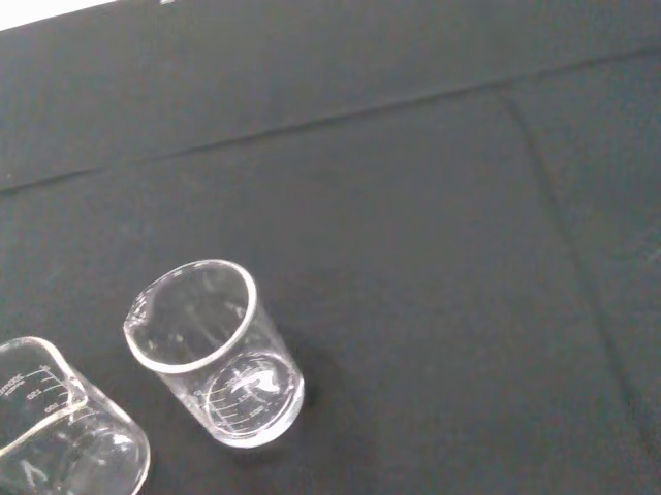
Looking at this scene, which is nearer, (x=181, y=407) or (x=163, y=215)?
(x=181, y=407)

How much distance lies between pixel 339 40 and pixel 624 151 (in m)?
0.297

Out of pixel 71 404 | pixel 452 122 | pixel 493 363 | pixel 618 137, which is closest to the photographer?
pixel 71 404

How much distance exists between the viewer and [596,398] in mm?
335

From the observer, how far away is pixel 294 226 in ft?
1.539

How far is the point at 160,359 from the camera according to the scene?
320 mm

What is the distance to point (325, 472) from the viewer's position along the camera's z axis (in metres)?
0.342

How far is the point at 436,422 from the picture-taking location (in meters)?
0.346

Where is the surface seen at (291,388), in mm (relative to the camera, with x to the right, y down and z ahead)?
(-24, 79, 355)

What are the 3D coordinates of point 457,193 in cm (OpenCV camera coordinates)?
(8.9, -4.0, 45.3)

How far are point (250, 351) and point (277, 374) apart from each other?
36mm

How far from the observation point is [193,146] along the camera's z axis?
1.846 ft

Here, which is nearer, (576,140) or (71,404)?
(71,404)

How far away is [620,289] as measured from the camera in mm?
374

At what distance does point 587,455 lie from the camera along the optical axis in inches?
12.51

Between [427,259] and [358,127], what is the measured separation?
0.158 metres

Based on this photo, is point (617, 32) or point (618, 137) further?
point (617, 32)

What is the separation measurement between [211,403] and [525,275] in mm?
205

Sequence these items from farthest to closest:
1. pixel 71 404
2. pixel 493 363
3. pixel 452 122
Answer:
pixel 452 122 → pixel 493 363 → pixel 71 404

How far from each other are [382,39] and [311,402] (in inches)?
14.79

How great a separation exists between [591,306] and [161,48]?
0.527 metres

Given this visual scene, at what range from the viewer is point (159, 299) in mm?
332

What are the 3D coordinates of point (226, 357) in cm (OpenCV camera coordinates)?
(-5.0, 5.1, 29.5)
